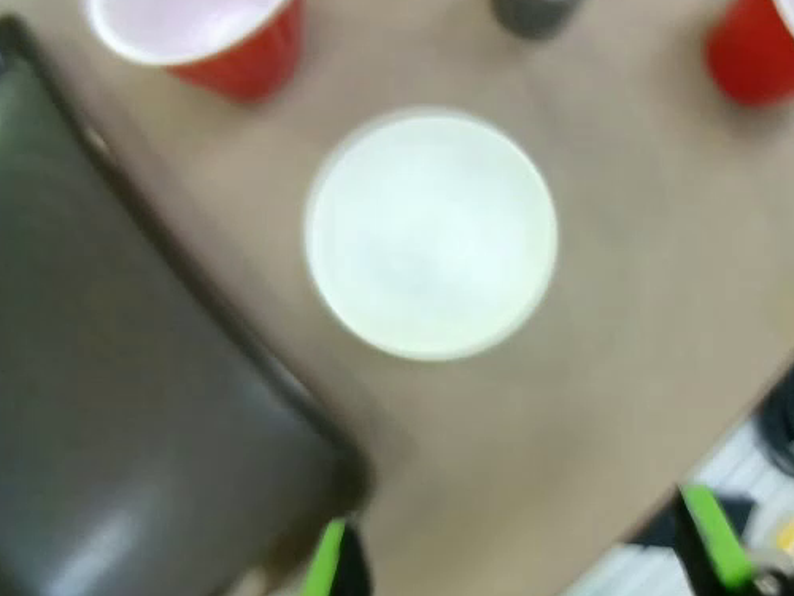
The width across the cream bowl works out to 10.7 centimetres.
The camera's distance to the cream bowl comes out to 24.3 centimetres.
